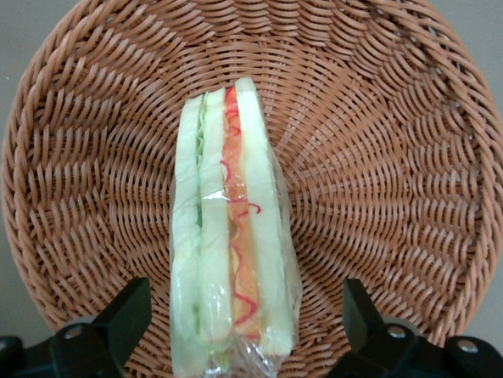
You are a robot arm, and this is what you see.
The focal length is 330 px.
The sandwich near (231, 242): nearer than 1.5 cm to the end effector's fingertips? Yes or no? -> No
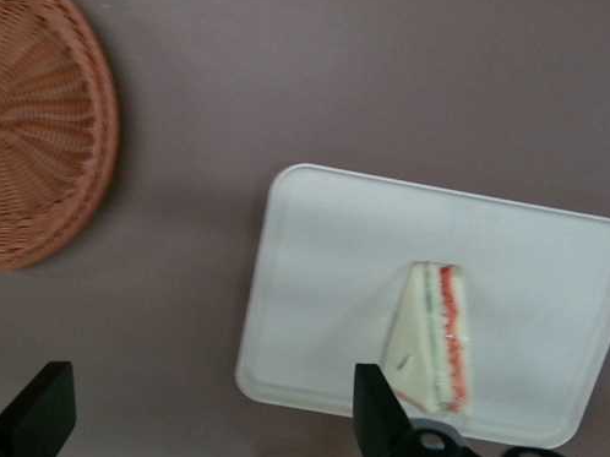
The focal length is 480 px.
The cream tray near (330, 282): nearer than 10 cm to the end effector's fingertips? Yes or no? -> No
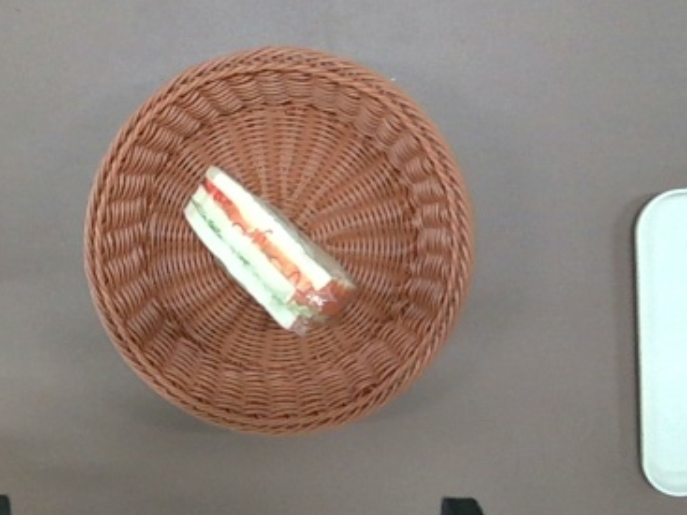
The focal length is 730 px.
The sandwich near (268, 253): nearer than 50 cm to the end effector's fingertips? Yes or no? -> Yes
